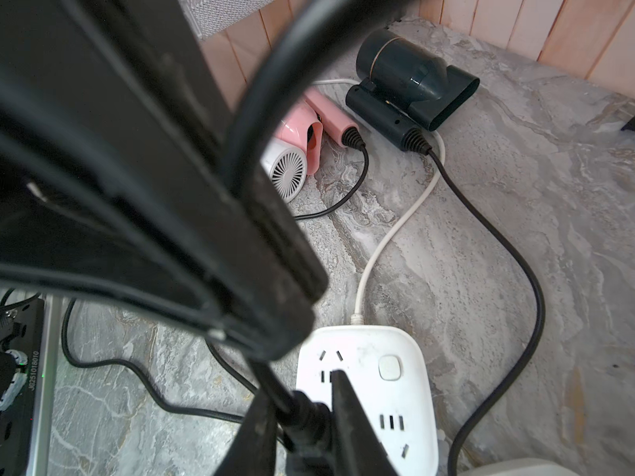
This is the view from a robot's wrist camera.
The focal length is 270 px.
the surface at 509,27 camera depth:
40.7 cm.
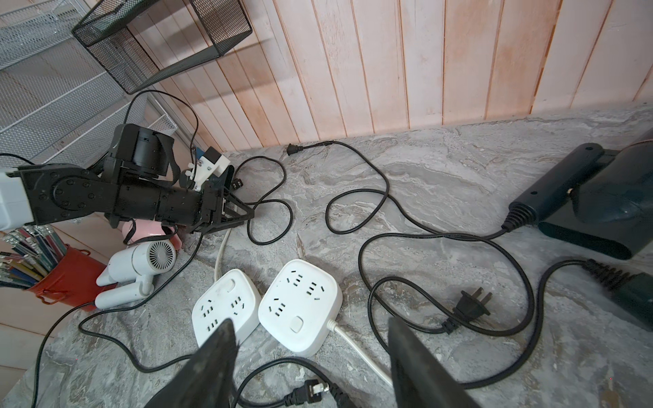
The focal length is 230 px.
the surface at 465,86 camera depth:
42.0 cm.
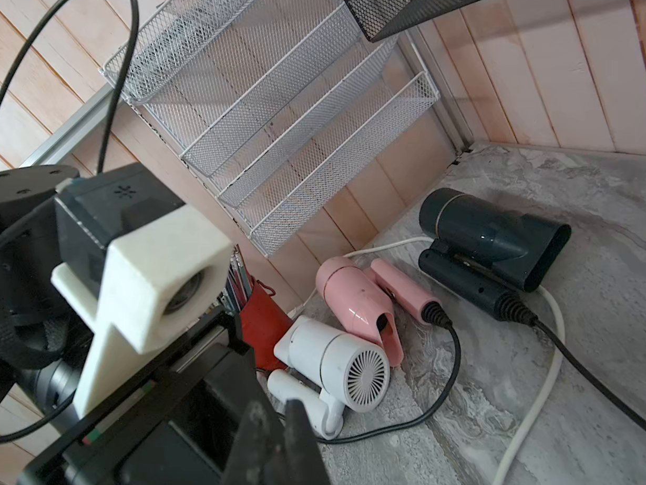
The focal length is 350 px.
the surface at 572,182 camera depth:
46.5 cm.
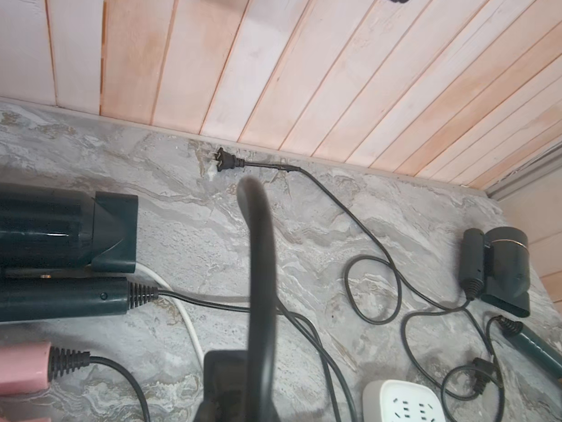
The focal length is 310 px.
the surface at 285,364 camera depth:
32.3 cm.
